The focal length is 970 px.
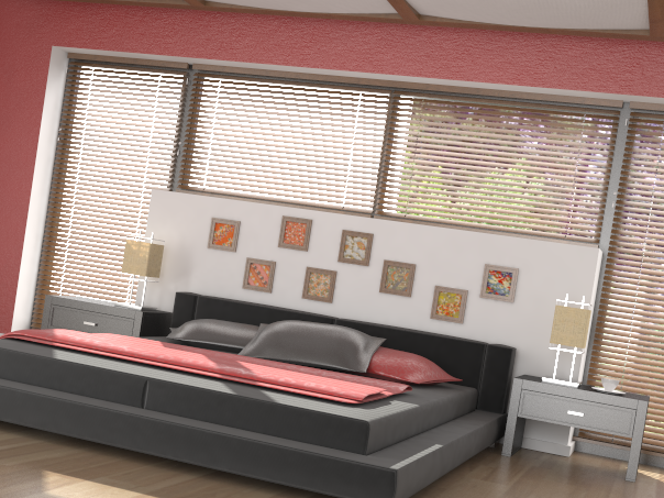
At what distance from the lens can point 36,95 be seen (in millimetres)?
6958

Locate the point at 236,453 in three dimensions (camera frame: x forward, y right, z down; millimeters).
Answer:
(3486, -343, 737)

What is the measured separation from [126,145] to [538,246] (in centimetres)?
299

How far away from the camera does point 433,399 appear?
4.55m

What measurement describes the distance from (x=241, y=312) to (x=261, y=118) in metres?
1.38

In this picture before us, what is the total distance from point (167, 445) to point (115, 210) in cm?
364

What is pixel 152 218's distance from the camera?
21.2 ft

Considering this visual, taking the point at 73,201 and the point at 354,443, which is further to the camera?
the point at 73,201

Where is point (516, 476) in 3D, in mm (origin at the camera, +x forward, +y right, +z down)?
(4573, 878, 1085)

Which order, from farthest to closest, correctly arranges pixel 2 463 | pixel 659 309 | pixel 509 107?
pixel 509 107 > pixel 659 309 > pixel 2 463

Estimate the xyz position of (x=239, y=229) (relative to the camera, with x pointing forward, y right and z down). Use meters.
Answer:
(6.25, -0.59, -0.12)

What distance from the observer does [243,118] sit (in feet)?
21.9

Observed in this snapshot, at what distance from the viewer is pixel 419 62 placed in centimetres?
605

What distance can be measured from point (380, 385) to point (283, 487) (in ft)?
3.36

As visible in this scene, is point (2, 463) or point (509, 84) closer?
point (2, 463)

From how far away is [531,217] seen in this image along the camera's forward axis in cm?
599

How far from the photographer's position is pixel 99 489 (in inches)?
125

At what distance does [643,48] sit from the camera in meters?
5.61

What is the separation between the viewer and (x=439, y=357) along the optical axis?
5.57 meters

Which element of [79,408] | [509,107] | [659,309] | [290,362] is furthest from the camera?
[509,107]

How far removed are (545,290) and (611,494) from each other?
4.70 feet

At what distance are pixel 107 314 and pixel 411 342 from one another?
6.20ft

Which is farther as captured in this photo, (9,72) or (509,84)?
(9,72)
